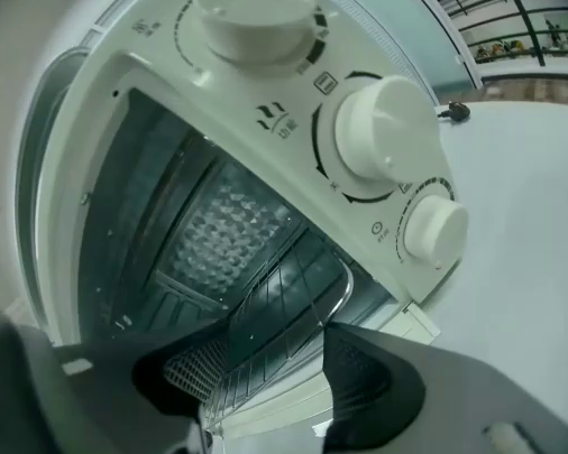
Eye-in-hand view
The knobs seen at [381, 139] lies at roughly 0.04 m from the camera.
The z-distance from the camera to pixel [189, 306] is 0.32 m.
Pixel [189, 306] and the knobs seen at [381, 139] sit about 0.41 m from each other.
